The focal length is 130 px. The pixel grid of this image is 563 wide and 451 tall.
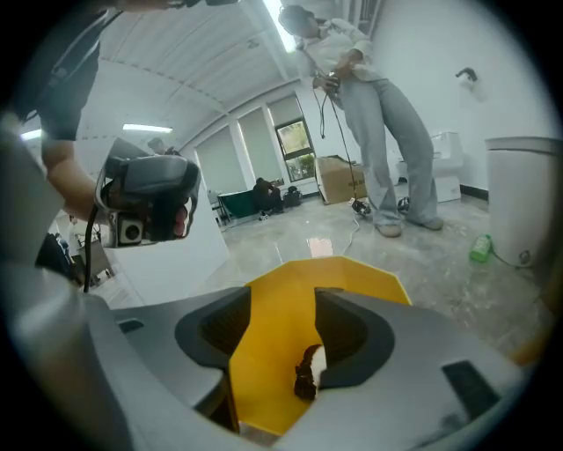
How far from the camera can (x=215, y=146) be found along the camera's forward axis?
10.702 ft

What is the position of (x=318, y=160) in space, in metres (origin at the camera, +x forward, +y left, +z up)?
(1.628, -0.478, 0.834)

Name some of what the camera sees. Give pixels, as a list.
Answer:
- yellow tray (273,352)

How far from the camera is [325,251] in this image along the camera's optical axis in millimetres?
736

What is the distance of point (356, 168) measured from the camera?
1492 mm

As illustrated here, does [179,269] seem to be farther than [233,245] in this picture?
No

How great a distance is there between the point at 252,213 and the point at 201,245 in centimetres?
202.9

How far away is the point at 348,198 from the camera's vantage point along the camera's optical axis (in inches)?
64.39

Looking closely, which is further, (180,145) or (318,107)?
(180,145)

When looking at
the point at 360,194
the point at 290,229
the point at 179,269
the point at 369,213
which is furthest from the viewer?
the point at 360,194

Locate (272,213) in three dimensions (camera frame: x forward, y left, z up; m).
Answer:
(2.414, 0.185, 0.194)

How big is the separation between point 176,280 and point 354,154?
10.602 ft

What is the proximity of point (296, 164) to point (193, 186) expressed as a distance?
317.4cm

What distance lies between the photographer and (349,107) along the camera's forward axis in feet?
1.818

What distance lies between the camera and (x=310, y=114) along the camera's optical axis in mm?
2367

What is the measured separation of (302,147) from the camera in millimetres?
2785

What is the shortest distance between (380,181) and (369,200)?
14.3 cm

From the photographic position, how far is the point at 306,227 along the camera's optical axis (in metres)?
1.203
